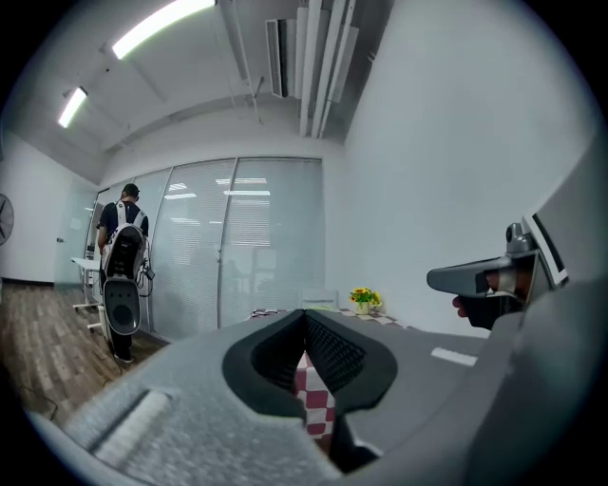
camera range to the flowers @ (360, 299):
0.79 m
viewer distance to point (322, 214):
1.52 m
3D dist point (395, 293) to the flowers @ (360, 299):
0.21 m
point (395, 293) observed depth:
0.69 m
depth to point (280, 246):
1.44 m
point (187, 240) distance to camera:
1.38 m
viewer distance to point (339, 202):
1.53 m
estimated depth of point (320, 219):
1.51 m
